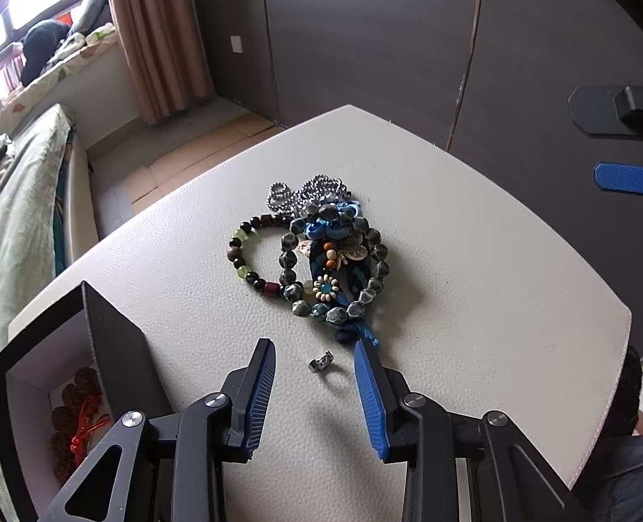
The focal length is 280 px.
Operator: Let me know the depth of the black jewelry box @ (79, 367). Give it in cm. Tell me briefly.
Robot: The black jewelry box @ (79, 367) sits about 11.9 cm away.
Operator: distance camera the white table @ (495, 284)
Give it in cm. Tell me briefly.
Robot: Looks like 15.5 cm.
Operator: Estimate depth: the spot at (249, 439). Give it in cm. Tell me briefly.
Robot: The depth is 6.4 cm.
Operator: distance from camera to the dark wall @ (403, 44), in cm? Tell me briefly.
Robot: I'd estimate 47.7 cm.
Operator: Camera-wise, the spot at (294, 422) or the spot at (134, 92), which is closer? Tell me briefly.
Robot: the spot at (294, 422)
